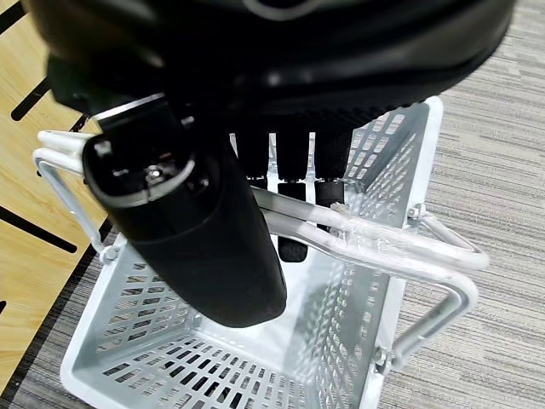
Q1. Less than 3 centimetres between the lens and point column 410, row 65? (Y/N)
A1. N

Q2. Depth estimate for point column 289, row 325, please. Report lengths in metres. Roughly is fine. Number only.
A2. 0.43

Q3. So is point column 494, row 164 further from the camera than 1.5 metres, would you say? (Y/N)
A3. N

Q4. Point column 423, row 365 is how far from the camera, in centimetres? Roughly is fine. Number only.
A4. 52

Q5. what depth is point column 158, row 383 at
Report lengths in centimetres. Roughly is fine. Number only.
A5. 26

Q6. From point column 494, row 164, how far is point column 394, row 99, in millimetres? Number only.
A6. 932

